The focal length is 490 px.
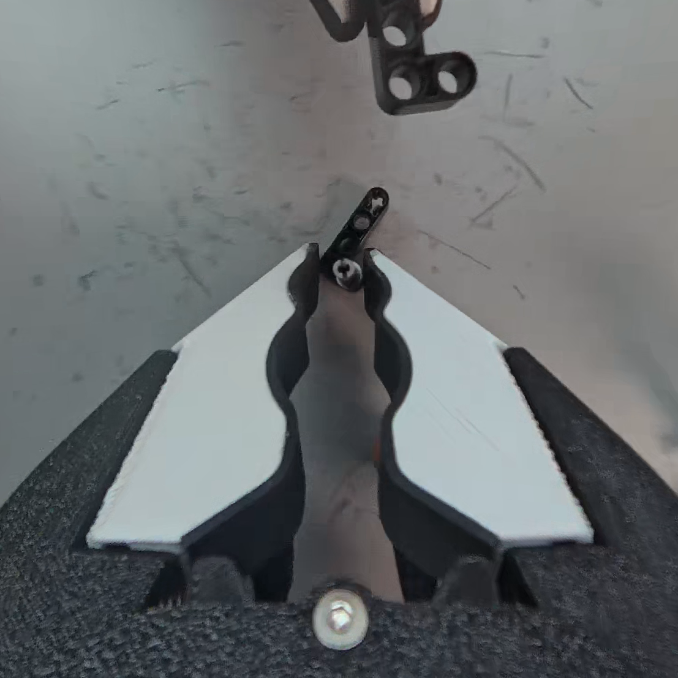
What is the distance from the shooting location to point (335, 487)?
15.4cm

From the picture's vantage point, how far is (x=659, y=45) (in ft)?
0.536

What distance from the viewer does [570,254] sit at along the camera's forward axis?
16.0 centimetres

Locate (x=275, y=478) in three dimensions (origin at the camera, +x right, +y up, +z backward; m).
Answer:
(-0.009, -0.019, -0.072)

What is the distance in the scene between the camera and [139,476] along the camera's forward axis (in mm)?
73

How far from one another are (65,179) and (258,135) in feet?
0.203

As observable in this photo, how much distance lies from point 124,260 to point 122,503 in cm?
10.2

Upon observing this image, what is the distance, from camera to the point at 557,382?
3.50 inches

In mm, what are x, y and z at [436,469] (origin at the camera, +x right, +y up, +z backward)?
(14, -19, -74)

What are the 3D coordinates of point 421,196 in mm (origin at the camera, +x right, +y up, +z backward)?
(27, 47, -158)

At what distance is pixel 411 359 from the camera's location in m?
0.094

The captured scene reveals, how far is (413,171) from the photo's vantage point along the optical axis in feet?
0.518

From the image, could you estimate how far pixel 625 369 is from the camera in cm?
16.0

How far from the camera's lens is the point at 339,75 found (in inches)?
6.20
